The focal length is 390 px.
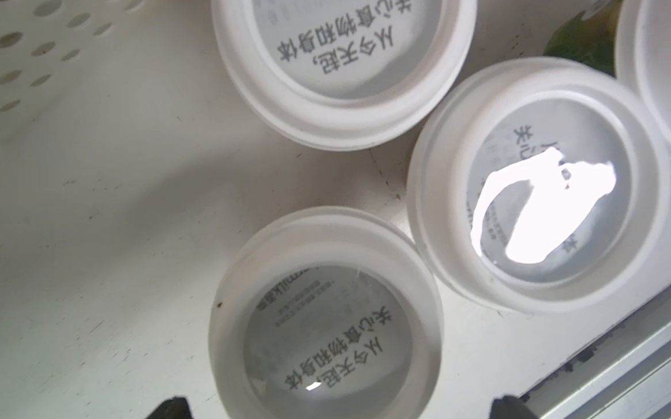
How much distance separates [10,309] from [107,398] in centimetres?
5.9

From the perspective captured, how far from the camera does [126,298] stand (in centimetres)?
18.4

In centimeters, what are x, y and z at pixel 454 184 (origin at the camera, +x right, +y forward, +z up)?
(3.1, 10.2, 0.6)

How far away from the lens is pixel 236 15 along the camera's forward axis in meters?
0.094

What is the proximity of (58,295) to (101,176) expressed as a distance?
57mm

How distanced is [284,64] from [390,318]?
0.246ft

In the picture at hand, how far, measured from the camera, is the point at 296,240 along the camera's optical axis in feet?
0.349

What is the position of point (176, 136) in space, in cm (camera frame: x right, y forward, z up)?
(-7.0, 17.2, 3.0)

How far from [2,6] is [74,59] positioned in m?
0.052

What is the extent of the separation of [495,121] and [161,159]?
0.140 m

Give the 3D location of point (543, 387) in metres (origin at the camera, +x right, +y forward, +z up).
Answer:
(0.111, 0.207, -0.089)

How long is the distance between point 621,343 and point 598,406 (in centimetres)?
3.4

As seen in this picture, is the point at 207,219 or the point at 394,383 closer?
the point at 394,383

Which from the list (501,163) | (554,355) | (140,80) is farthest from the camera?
(554,355)

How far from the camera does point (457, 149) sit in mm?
102

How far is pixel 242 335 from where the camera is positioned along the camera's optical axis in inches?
4.34

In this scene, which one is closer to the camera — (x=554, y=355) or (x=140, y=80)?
(x=140, y=80)

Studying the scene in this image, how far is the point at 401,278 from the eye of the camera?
0.345 feet

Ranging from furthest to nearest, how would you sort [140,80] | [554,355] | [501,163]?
1. [554,355]
2. [140,80]
3. [501,163]

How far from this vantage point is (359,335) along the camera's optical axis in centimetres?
12.0

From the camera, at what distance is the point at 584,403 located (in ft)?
0.677

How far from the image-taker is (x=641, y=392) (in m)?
0.206

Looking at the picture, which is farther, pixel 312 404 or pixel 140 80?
pixel 140 80
